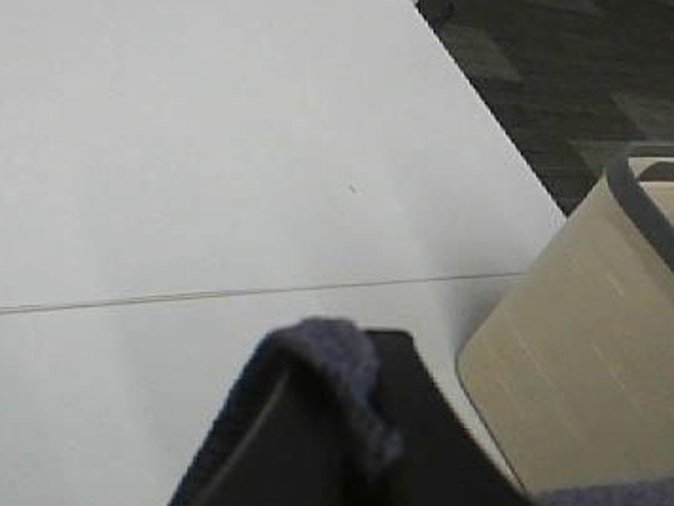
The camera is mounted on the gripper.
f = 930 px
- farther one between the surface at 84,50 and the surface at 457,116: The surface at 457,116
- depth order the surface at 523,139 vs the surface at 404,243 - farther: The surface at 523,139
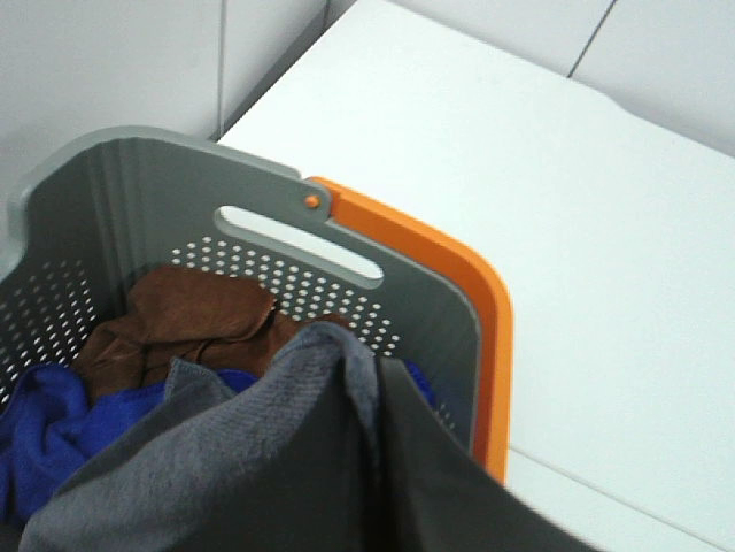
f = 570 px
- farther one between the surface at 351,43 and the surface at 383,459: The surface at 351,43
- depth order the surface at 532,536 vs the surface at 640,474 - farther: The surface at 640,474
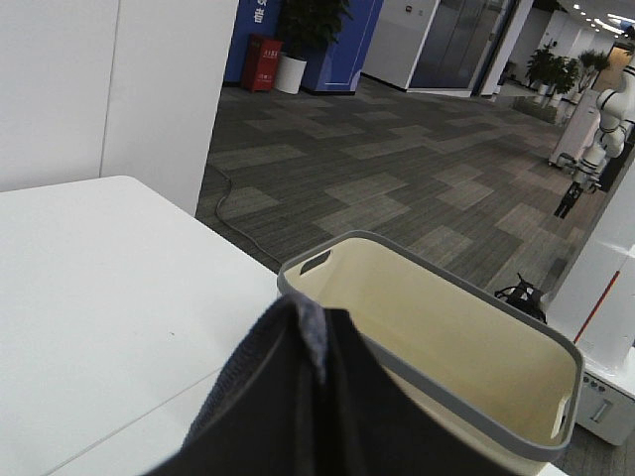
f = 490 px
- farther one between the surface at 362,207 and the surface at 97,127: The surface at 362,207
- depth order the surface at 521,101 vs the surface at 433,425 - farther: The surface at 521,101
